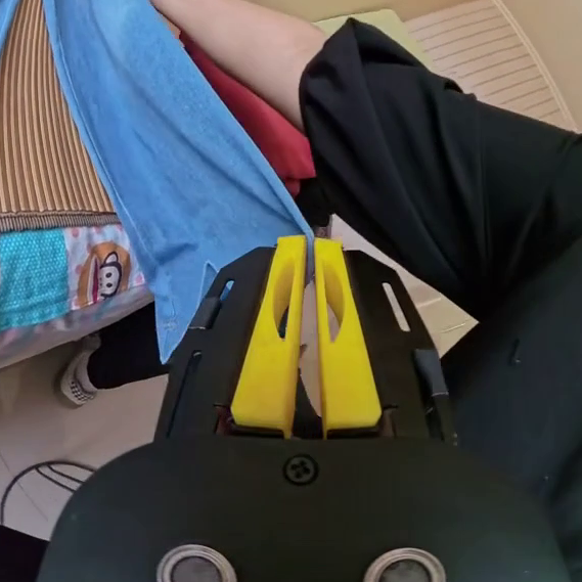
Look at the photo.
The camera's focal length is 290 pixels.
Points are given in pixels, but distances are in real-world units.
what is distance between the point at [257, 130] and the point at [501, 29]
279.8 centimetres
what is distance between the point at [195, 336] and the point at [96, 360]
59.0 centimetres
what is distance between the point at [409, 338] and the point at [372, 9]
249.4 centimetres
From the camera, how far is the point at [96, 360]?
52.0 centimetres
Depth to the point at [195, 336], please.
8.3 centimetres
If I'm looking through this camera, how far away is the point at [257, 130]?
39.9 centimetres
